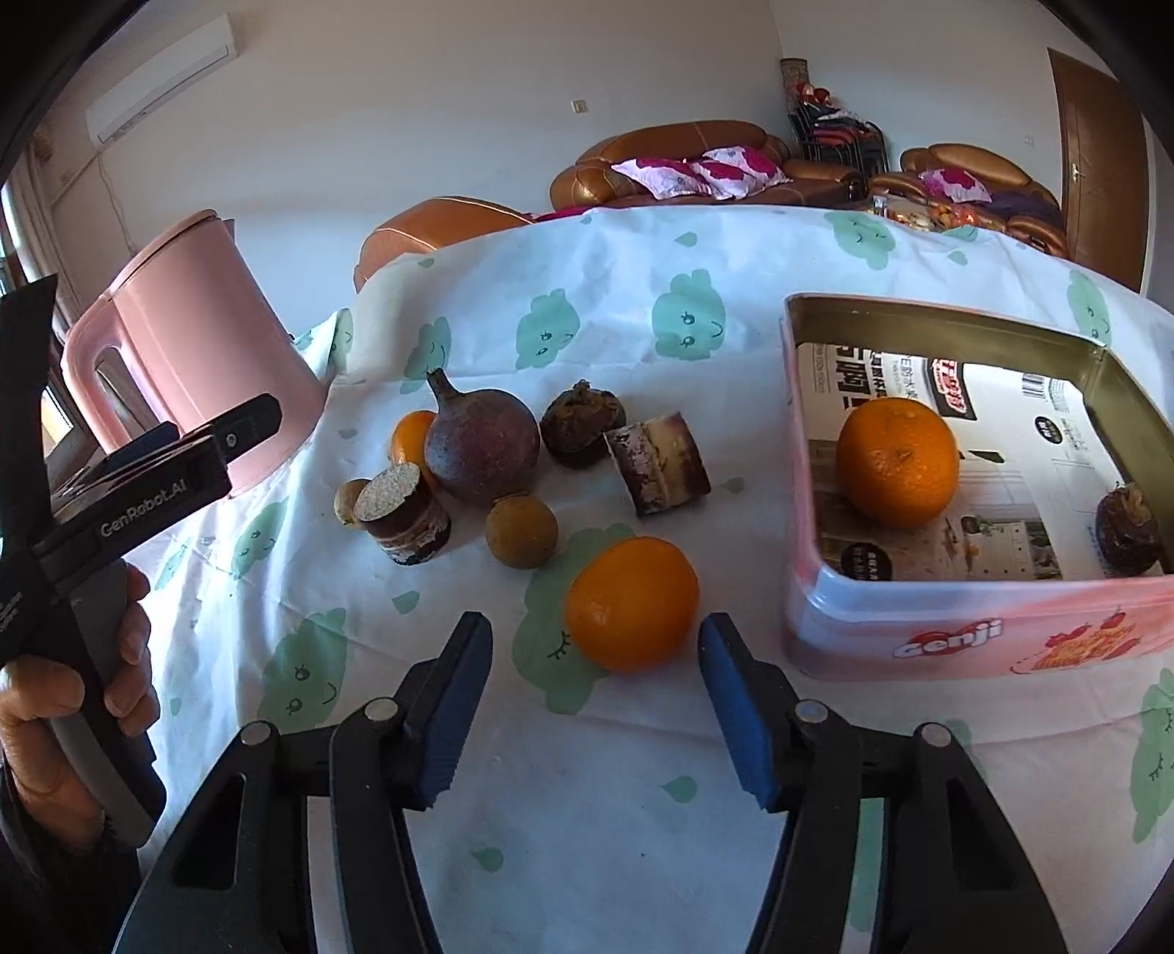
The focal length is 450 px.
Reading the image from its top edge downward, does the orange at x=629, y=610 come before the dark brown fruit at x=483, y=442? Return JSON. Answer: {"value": "no"}
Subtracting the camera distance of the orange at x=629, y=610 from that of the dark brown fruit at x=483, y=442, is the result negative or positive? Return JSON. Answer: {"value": "positive"}
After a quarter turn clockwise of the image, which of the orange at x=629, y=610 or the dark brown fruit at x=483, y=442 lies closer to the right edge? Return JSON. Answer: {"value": "the dark brown fruit"}
